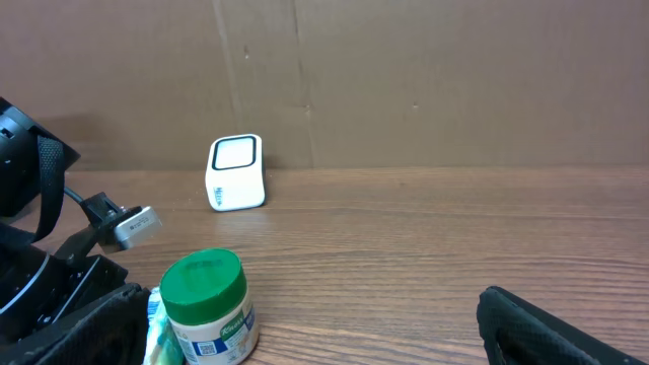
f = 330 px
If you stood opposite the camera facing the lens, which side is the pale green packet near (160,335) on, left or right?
Right.
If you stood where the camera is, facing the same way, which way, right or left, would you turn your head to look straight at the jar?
Left.
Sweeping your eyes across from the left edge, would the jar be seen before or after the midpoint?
Before.
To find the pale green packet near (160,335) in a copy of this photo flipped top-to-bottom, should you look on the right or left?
Left.
